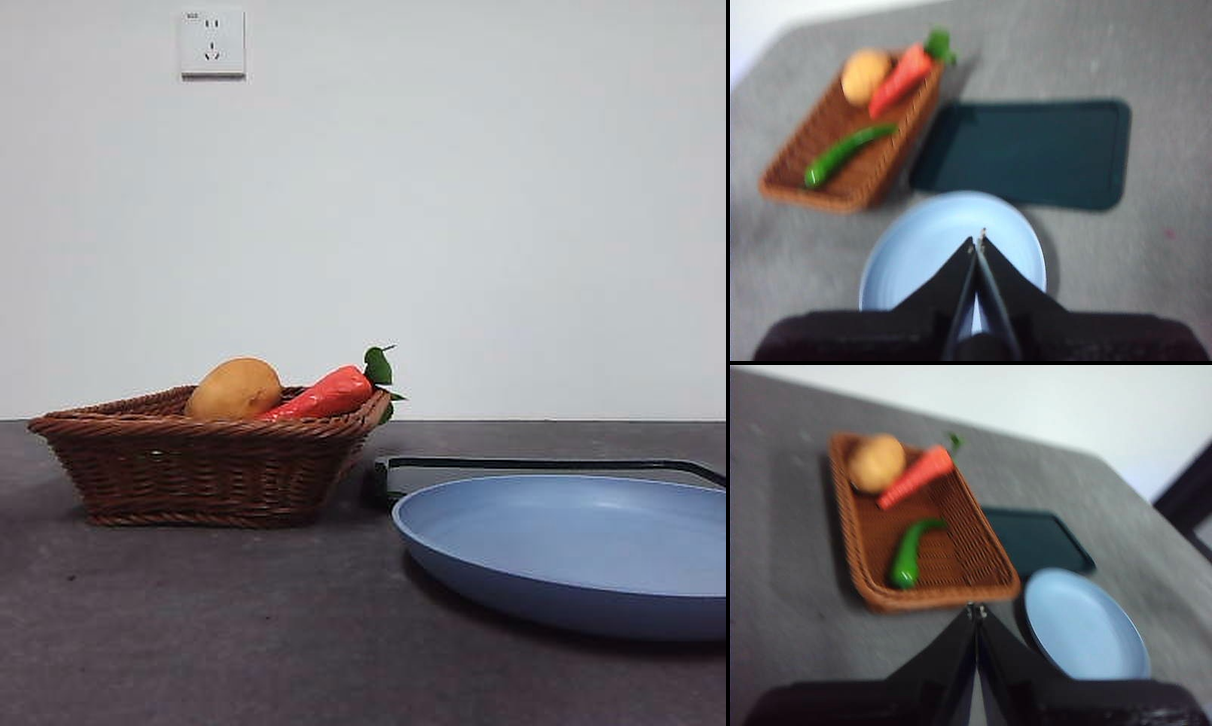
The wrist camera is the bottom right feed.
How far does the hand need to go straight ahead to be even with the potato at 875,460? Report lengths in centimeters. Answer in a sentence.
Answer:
The approach-axis offset between the TCP and the potato at 875,460 is 33.7 cm.
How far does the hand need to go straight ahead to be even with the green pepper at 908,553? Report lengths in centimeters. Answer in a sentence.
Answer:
The approach-axis offset between the TCP and the green pepper at 908,553 is 25.2 cm.
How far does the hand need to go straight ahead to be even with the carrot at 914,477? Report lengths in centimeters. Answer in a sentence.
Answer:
The approach-axis offset between the TCP and the carrot at 914,477 is 38.6 cm.
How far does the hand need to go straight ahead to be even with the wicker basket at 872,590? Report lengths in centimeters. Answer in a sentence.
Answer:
The approach-axis offset between the TCP and the wicker basket at 872,590 is 16.3 cm.
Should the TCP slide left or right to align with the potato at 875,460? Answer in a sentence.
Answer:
To grasp the potato at 875,460, the jaws have to slide left.
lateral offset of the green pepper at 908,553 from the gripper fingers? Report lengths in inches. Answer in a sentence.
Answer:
Seen from the wrist camera, the green pepper at 908,553 is offset from the fingertips by 3.1 in left.
